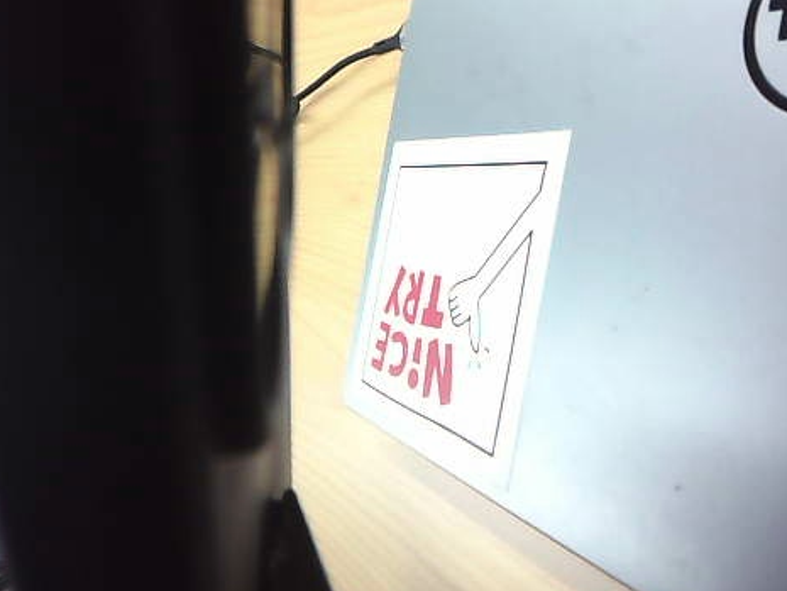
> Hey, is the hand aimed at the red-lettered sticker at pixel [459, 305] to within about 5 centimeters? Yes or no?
no
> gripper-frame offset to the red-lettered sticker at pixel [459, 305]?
right by 4.8 centimeters; down by 5.4 centimeters; forward by 11.6 centimeters
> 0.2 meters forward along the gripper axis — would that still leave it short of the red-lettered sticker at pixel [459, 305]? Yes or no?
no
